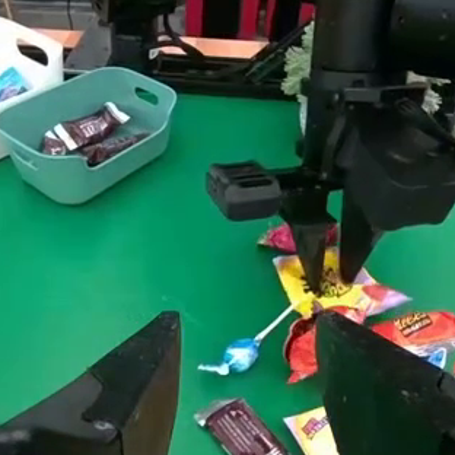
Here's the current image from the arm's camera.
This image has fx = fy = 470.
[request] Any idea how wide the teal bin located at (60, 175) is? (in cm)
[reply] 16.0 cm.
